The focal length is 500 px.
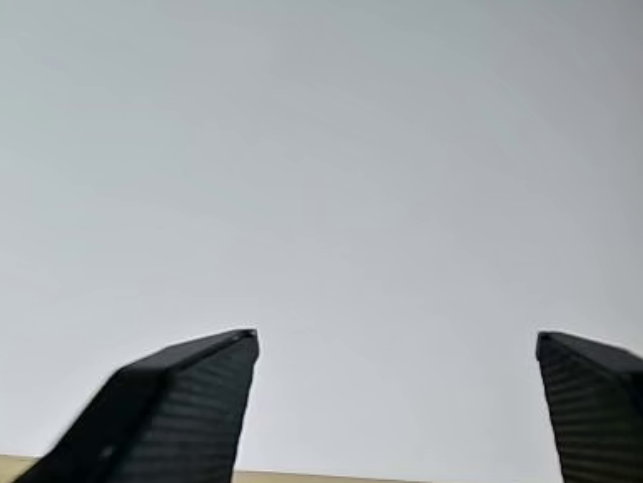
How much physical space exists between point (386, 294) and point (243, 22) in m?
0.440

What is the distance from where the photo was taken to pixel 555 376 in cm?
8.8

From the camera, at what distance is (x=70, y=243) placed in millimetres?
711

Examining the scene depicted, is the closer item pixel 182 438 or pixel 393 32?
pixel 182 438

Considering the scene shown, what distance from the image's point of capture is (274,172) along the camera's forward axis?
0.758 m

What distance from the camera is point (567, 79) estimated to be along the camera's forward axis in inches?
33.42

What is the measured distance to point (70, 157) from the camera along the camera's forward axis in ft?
2.351

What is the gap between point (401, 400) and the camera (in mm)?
777

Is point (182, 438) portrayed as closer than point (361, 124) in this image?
Yes

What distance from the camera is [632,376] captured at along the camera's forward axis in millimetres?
64

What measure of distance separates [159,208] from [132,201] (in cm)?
3.3

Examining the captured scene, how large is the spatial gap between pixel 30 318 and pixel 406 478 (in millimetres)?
582

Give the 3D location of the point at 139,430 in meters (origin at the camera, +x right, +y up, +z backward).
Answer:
(-0.022, -0.023, -0.063)

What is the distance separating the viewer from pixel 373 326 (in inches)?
30.43

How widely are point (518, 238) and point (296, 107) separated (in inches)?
16.32

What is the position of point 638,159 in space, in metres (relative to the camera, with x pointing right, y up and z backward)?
(0.574, 0.150, -0.869)

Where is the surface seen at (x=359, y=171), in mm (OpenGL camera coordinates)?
(60, 106, -780)

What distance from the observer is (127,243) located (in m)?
0.722

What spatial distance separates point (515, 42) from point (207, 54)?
0.486m

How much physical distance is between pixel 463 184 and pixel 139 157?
18.81 inches
